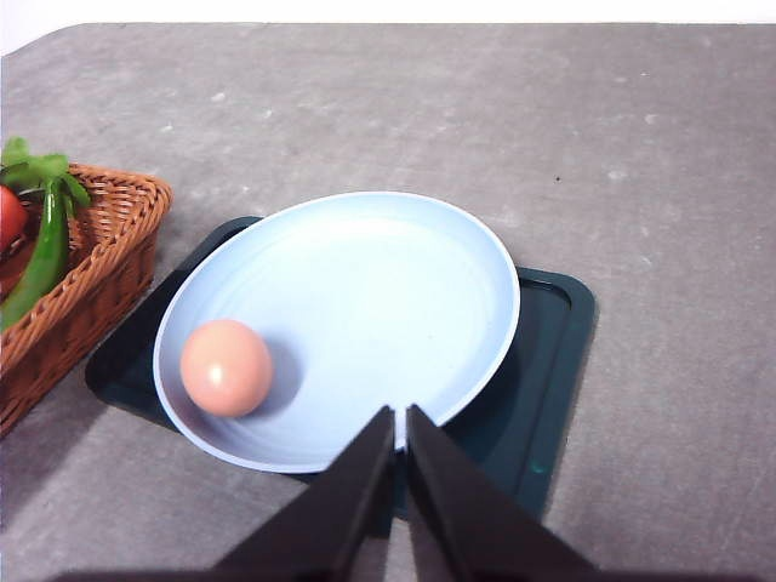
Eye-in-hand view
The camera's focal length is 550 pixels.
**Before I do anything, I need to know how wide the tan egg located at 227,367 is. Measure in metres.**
0.044 metres.

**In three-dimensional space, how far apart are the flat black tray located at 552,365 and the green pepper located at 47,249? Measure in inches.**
12.7 inches.

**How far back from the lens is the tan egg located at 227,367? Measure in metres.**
0.260 metres.

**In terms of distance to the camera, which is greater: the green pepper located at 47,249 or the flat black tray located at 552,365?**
The green pepper.

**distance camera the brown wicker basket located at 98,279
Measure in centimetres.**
30.2 centimetres.

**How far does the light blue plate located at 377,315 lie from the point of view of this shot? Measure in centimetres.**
31.9 centimetres.

